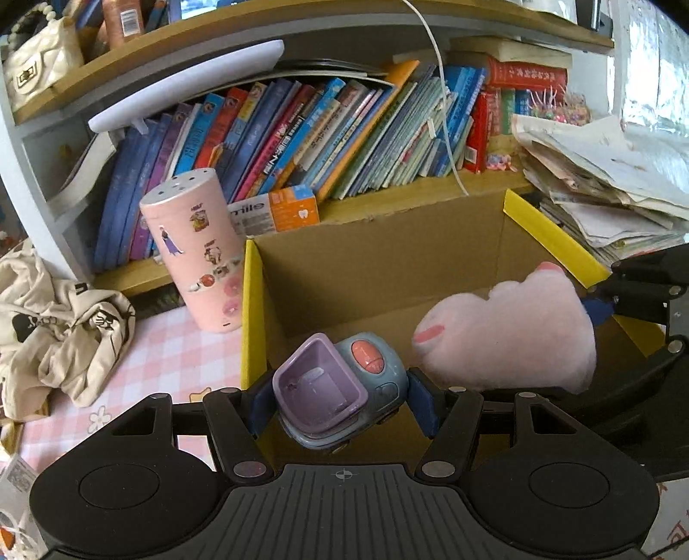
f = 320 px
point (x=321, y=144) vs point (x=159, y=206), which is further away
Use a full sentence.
From the camera's viewpoint, the farther of point (x=321, y=144) and point (x=159, y=206) is point (x=321, y=144).

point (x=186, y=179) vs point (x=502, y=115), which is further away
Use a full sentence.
From the camera's viewpoint, the farther of point (x=186, y=179) and point (x=502, y=115) is point (x=502, y=115).

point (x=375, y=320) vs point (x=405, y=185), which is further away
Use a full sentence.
From the camera's viewpoint, the farther of point (x=375, y=320) and point (x=405, y=185) is point (x=405, y=185).

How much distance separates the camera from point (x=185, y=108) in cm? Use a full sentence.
Point (x=185, y=108) appears at a camera distance of 31.3 cm.

